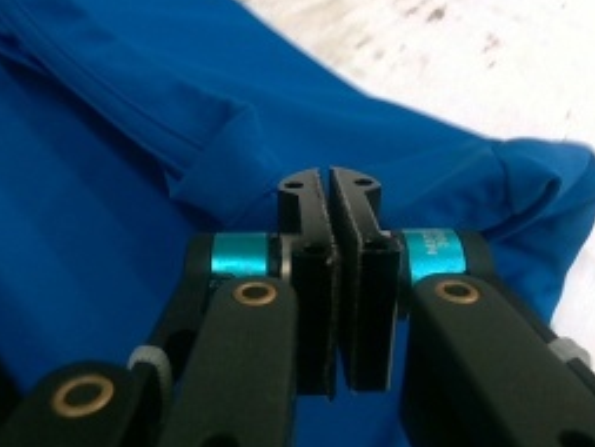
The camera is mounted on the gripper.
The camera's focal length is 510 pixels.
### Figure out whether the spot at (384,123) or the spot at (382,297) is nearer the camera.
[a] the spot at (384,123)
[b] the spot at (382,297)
b

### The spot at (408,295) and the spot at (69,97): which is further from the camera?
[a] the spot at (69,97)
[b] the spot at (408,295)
a

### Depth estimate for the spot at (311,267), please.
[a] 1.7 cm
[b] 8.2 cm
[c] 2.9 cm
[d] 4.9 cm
b

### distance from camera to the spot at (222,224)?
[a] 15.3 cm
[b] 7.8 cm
a

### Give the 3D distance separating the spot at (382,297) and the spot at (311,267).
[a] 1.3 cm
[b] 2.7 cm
a

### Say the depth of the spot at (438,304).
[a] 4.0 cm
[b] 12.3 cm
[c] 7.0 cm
c

